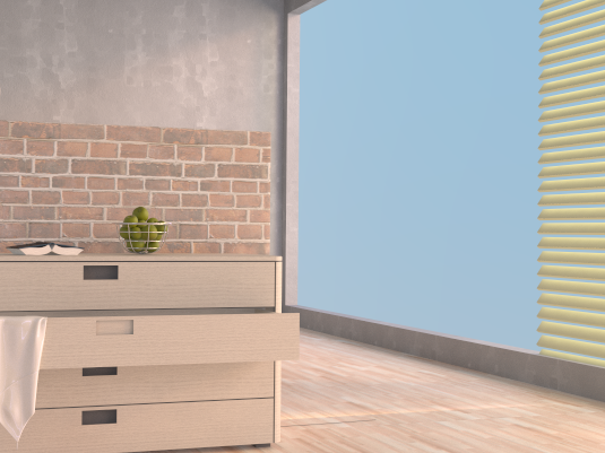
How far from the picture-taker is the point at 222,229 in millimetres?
3599

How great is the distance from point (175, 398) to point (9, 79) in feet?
14.4

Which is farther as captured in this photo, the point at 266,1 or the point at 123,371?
the point at 266,1

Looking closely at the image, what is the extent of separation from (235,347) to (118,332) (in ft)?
1.15

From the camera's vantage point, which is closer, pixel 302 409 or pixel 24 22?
pixel 302 409

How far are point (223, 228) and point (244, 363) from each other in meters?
0.63

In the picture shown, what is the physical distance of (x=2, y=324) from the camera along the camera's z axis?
2.66 m

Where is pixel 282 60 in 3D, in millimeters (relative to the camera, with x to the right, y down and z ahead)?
(-157, -1262, 7614)

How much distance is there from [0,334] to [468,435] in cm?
166

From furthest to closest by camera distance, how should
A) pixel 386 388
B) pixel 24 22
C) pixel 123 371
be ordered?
pixel 24 22, pixel 386 388, pixel 123 371

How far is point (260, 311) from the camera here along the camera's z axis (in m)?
3.26

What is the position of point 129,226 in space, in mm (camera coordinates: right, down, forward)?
(-557, 0, 3196)

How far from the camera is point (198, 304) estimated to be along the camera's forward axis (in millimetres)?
3093

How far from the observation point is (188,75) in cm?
733

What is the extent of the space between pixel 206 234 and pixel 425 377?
1.70 meters

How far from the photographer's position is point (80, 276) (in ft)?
9.69

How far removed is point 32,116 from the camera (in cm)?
689

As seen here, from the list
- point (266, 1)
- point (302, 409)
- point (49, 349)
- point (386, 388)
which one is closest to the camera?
point (49, 349)

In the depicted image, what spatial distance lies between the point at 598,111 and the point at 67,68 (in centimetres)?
400

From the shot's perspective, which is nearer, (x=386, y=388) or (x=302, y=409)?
(x=302, y=409)

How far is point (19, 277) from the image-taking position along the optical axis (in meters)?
2.88

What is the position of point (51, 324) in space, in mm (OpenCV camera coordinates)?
(-688, 270, 2713)

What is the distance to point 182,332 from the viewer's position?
286 centimetres
